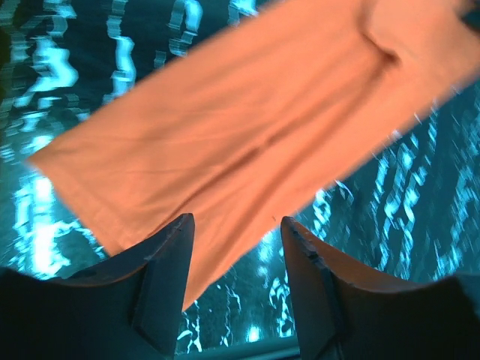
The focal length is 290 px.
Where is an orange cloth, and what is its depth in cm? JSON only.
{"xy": [230, 136], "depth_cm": 30.5}
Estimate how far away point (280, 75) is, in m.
0.315
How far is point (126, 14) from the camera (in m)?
0.250
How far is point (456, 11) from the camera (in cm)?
38.1
